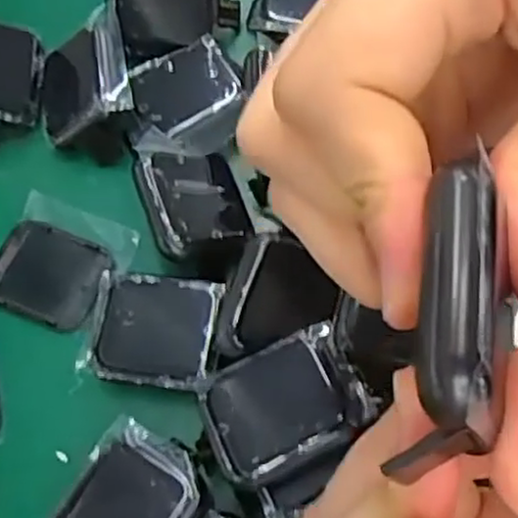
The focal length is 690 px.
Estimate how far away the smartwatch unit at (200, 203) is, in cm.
24.2
